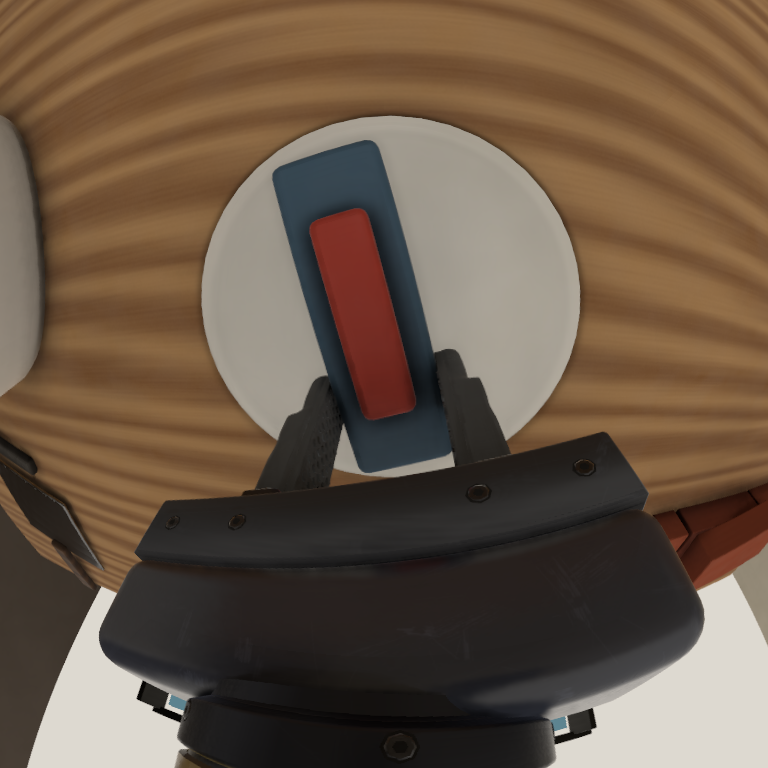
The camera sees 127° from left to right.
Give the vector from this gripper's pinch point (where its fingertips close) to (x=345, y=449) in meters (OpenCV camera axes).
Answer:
(-0.033, 0.055, 0.125)

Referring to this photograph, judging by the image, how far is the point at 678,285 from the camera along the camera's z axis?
0.689 feet

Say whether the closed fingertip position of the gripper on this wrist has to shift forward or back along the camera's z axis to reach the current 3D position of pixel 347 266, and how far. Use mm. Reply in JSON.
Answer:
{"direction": "back", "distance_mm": 39}

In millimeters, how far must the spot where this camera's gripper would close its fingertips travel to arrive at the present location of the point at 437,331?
84

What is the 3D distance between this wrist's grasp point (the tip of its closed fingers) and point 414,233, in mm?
100

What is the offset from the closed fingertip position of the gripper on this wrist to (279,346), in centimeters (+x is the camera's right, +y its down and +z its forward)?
(-7.5, -2.6, 8.0)

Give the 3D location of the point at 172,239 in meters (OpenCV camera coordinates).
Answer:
(-0.159, -0.109, 0.212)

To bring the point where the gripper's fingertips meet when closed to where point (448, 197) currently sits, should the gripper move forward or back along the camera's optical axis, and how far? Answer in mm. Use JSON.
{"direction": "forward", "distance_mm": 29}

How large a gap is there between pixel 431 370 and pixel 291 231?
78mm

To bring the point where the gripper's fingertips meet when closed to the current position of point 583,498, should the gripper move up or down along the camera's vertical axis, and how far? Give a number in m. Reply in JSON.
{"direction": "down", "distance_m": 0.020}

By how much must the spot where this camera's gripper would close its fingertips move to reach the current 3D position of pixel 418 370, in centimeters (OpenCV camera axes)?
(1.2, -0.4, -1.8)

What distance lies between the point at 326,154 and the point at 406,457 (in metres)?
0.131

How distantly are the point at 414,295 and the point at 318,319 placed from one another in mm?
38

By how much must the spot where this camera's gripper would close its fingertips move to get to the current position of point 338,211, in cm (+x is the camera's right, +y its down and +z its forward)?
(-1.9, -6.4, -3.6)

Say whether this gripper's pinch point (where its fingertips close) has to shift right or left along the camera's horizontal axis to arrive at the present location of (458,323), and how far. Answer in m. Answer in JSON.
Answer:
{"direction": "right", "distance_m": 0.047}

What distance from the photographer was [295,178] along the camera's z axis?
11.5cm

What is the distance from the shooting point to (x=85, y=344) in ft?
0.841

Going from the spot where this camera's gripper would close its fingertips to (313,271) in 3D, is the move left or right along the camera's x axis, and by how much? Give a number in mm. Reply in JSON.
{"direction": "left", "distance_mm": 29}

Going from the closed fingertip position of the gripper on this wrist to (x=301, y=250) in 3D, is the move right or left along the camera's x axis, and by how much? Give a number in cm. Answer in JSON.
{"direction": "left", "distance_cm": 3.4}

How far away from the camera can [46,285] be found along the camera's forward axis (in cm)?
22.4
